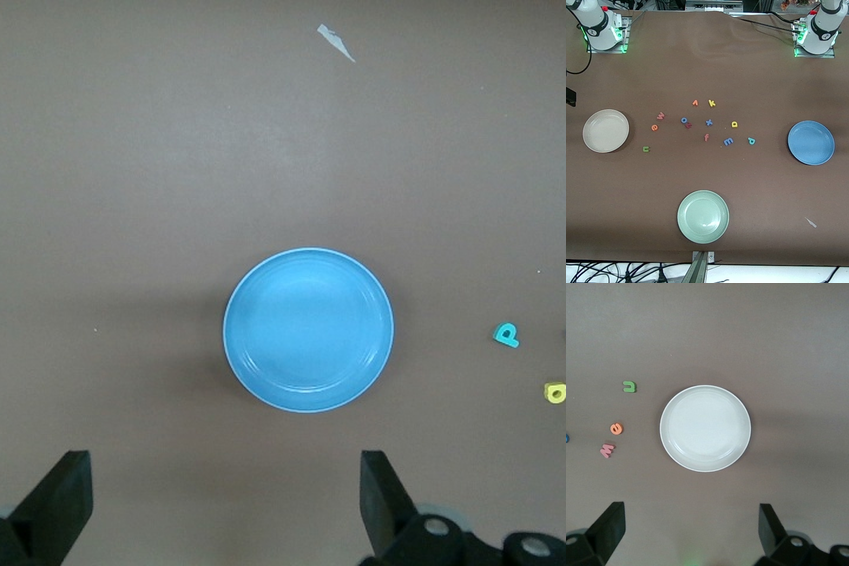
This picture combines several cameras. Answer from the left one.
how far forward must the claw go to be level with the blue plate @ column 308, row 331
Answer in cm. 38
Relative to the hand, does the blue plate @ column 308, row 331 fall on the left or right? right
